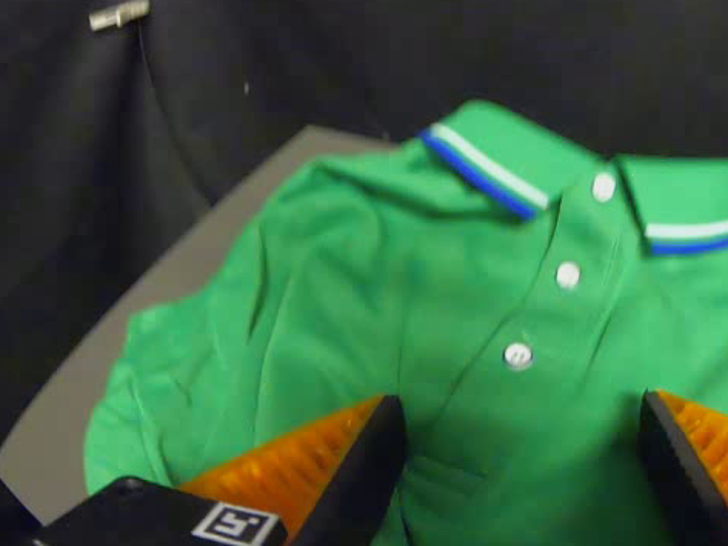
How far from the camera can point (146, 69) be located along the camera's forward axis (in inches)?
35.53

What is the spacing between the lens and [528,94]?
2.273 feet

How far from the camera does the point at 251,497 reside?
0.103 meters

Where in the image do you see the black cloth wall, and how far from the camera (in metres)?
(299, 5), 0.737 metres

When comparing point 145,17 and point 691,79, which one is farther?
point 145,17

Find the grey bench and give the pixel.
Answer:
[59, 420]

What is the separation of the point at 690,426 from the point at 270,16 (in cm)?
91.0

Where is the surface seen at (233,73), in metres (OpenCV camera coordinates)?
(-0.285, -0.427, 0.910)

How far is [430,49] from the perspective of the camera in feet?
2.312

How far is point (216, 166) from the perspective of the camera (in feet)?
3.657

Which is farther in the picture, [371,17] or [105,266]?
[105,266]

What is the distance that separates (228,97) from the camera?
0.956 metres

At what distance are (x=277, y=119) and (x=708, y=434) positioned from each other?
0.992m

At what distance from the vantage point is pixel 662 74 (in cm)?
56.6

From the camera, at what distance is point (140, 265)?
1071 millimetres

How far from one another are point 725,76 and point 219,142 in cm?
98.5

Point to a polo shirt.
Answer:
(513, 391)

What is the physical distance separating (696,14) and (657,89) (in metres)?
0.147

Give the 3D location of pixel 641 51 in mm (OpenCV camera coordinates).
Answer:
(370, -352, 555)

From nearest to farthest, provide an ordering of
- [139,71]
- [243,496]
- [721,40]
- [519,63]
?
1. [243,496]
2. [721,40]
3. [519,63]
4. [139,71]
